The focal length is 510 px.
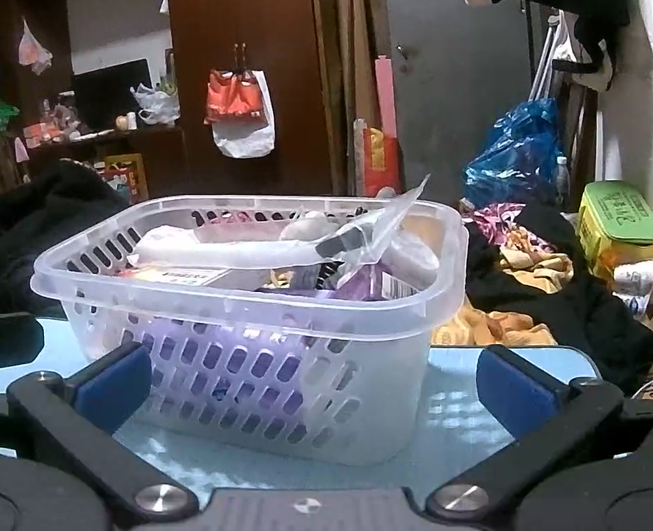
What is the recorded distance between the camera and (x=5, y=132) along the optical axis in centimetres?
268.6

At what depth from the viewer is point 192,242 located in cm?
41.3

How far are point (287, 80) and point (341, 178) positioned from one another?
584 mm

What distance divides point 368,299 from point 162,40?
318.7 cm

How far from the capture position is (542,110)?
1.629 m

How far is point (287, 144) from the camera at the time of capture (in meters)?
2.539

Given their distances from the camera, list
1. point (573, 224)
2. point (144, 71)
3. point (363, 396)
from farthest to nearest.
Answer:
point (144, 71)
point (573, 224)
point (363, 396)

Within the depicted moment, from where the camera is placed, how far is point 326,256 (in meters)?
0.320

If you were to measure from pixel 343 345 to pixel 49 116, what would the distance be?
3.318 metres

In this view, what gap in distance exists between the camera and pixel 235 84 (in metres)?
2.415

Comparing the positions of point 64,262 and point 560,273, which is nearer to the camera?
point 64,262

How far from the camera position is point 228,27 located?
2.361m

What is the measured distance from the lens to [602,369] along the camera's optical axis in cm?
82.8

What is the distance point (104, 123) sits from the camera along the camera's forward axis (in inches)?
112.32

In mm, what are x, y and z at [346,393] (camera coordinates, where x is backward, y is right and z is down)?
(-293, 12, 75)

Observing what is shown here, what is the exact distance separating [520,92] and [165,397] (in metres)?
2.679

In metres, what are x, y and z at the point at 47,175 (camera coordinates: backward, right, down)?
(-1.464, -0.902, -0.278)

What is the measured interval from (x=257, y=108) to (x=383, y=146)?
0.693 m

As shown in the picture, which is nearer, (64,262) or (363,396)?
(363,396)

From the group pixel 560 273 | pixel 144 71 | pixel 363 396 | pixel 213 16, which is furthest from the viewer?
pixel 144 71

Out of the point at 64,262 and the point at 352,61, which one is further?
the point at 352,61

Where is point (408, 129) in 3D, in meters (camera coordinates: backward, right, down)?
(-2.688, 0.448, -0.732)

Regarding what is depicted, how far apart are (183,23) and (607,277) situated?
2324 millimetres
